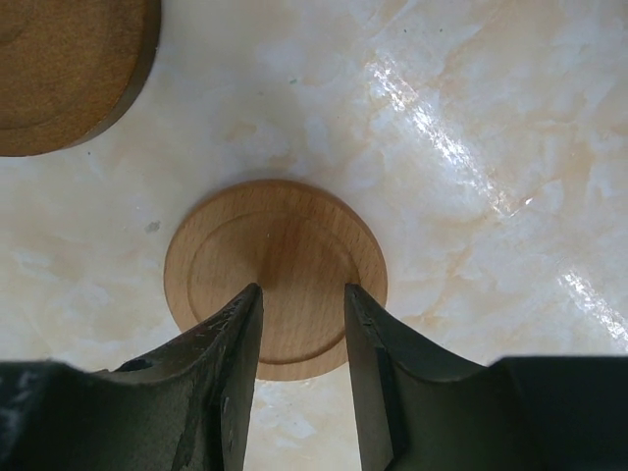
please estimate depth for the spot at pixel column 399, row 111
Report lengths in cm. 13.4
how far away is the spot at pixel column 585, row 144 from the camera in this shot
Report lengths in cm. 13.7
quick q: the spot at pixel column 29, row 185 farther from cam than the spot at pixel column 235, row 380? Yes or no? yes
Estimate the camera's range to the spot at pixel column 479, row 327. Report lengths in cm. 16.6
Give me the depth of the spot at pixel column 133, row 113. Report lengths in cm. 13.6
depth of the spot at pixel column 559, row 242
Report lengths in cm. 15.1
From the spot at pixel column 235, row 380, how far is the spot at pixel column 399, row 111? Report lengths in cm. 10.2
